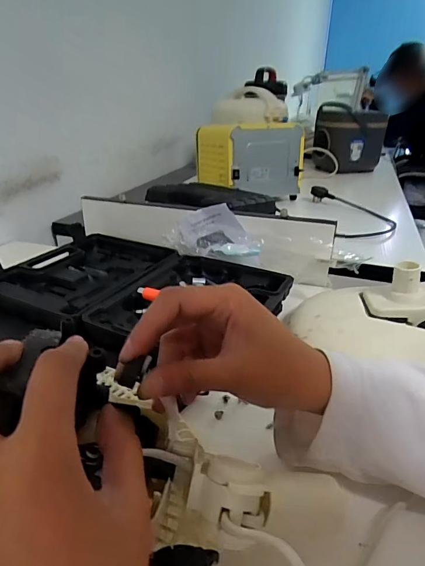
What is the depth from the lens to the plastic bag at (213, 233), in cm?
54.2
